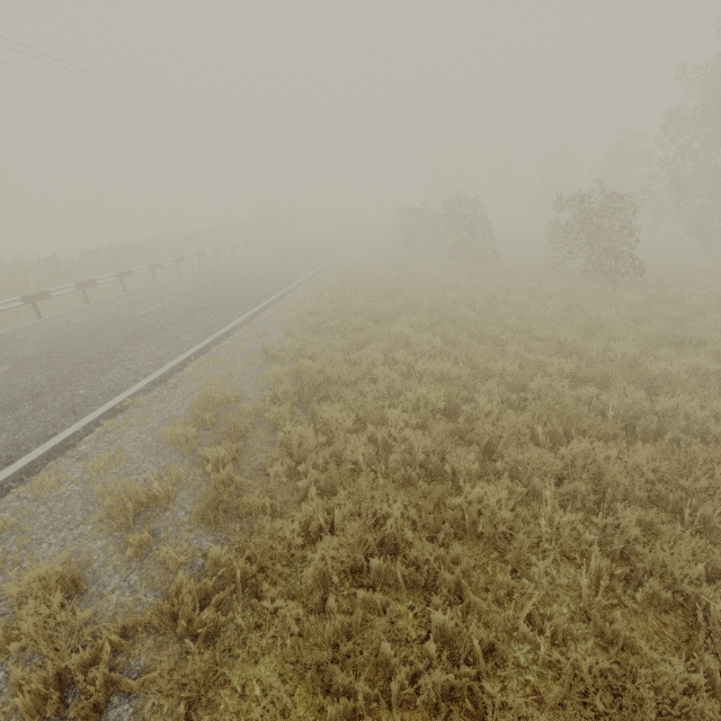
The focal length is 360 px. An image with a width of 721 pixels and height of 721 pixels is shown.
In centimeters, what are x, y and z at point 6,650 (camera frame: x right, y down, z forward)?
(-310, 254, 315)

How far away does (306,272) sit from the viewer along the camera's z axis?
18.6 m

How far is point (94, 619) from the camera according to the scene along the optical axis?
3.40 metres

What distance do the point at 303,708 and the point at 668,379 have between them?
790 cm

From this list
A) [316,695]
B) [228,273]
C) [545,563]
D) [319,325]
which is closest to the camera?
[316,695]

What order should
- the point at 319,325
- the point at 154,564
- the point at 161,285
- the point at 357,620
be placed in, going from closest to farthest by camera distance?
1. the point at 357,620
2. the point at 154,564
3. the point at 319,325
4. the point at 161,285

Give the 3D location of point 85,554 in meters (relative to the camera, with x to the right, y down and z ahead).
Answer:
(-3.08, 2.17, 4.03)

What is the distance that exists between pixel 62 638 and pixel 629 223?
1828 centimetres

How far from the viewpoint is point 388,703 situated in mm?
2893

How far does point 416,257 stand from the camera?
778 inches

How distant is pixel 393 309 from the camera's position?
1220cm

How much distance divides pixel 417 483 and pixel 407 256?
17.6 m

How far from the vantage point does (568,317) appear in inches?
400

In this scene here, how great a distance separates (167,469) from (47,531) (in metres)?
1.41

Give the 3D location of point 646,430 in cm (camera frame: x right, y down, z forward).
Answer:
(455, 112, 575)

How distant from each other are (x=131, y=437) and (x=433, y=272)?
540 inches

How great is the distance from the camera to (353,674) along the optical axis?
3080mm

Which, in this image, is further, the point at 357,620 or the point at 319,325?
the point at 319,325

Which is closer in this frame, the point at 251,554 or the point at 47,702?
the point at 47,702

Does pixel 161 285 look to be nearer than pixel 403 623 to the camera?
No

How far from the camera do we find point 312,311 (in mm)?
11914

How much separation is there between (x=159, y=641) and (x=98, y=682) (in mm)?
599
